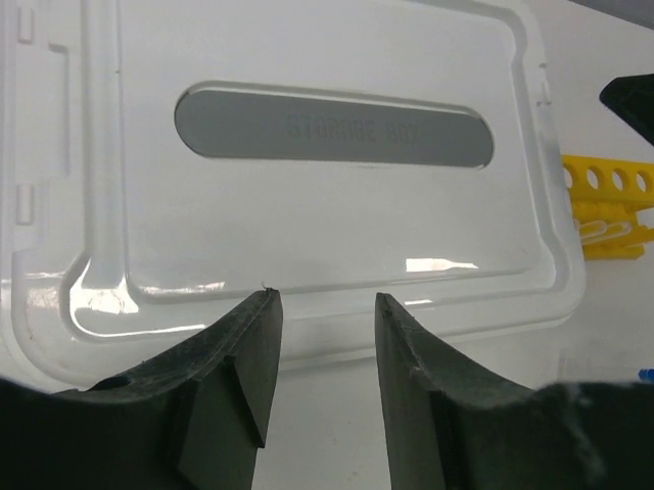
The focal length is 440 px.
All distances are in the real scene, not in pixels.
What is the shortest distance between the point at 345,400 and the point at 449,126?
22.3 cm

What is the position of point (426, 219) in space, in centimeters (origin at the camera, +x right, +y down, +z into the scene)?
(5.2, -1.3, 23.1)

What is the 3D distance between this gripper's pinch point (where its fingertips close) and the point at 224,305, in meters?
0.056

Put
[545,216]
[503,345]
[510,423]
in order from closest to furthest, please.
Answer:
[510,423]
[545,216]
[503,345]

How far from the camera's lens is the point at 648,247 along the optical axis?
51.7 centimetres

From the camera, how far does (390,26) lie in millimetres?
252

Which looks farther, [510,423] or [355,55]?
[355,55]

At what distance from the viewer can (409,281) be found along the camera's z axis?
8.65 inches

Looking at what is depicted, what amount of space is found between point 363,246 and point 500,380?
0.143 meters

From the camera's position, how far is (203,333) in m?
0.103

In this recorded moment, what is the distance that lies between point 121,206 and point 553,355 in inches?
16.43

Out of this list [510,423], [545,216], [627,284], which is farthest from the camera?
[627,284]

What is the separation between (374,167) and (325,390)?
0.645 feet

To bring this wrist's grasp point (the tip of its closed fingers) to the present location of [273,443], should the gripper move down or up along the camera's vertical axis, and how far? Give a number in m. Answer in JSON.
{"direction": "down", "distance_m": 0.128}

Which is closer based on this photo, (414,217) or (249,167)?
(249,167)

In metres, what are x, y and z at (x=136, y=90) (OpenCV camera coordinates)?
(-0.082, -0.067, 0.194)

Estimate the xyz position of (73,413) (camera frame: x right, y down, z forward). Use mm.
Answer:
(-24, 16, 43)

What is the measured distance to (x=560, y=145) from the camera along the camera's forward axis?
19.82 inches

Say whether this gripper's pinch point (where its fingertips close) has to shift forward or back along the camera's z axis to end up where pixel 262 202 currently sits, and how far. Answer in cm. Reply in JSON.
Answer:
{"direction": "forward", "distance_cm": 5.3}

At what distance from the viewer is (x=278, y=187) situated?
20.7 centimetres

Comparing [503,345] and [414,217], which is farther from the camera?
[503,345]

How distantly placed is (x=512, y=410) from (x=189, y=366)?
6.3cm

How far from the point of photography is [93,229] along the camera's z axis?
175mm

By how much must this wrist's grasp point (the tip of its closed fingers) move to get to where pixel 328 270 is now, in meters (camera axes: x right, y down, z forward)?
(0.001, -0.007, 0.057)

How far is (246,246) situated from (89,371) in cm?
7.6

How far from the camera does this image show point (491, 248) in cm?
24.2

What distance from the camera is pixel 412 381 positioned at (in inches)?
3.00
